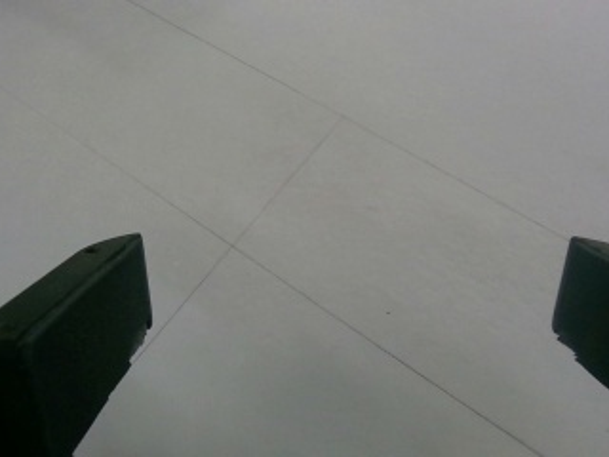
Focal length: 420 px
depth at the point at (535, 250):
0.191 m
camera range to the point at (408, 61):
0.240 m
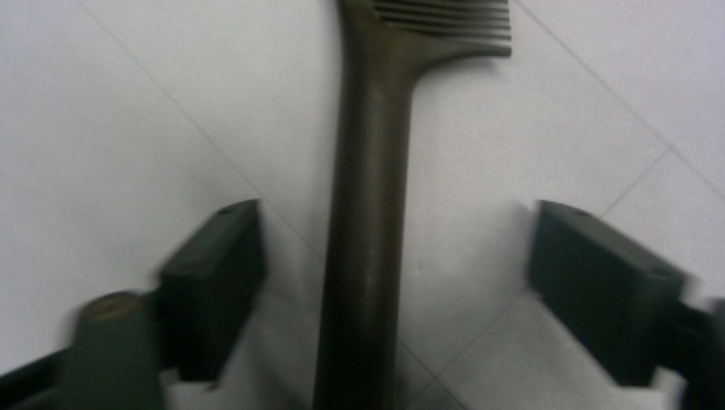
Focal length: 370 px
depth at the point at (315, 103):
0.107 m
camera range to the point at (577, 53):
0.107 m
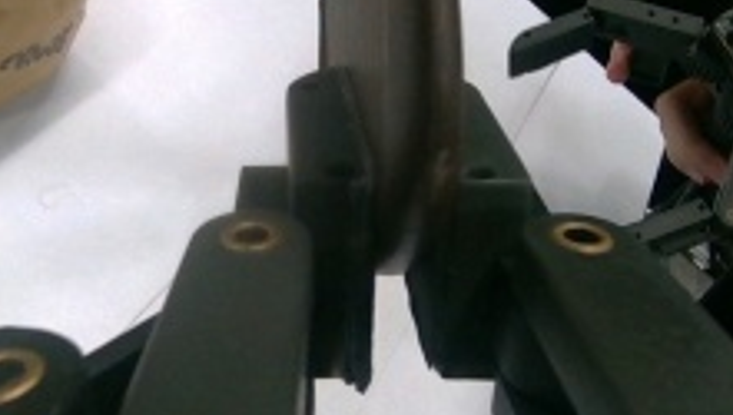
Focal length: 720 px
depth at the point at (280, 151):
0.343 m
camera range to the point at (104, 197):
0.279 m
